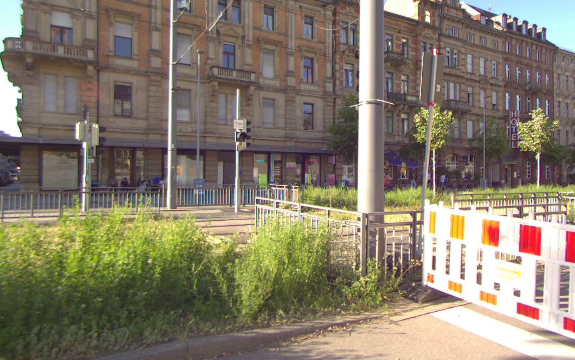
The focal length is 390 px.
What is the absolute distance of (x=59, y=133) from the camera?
25.5 m

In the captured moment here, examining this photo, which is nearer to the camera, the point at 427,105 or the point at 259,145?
the point at 427,105

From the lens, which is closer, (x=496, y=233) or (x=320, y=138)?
(x=496, y=233)

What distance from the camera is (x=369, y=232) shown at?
503 centimetres

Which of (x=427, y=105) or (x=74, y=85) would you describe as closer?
(x=427, y=105)

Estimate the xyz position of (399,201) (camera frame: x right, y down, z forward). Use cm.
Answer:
(531, 98, 1852)

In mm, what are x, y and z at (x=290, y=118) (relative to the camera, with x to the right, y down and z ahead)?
(244, -5077, 33454)

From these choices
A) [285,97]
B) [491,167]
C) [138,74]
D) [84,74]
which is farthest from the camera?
[491,167]

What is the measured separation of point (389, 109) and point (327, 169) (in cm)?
1001

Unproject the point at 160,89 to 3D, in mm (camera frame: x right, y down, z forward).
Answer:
(-9128, -6311, 28460)

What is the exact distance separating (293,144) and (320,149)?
2427mm

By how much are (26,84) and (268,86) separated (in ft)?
54.7

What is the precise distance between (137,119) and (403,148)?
73.1ft

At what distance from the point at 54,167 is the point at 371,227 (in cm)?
2575

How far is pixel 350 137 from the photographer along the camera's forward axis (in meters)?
30.6

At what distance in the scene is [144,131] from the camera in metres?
28.1

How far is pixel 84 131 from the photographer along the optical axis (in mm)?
14353

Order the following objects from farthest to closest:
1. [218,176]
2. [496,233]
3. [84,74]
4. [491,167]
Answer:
1. [491,167]
2. [218,176]
3. [84,74]
4. [496,233]

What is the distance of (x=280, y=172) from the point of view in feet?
110

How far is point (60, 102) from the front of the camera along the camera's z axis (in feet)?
83.6

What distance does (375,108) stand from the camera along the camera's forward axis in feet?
16.6

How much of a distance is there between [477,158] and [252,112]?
24.1 metres

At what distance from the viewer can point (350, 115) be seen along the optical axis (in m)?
30.5
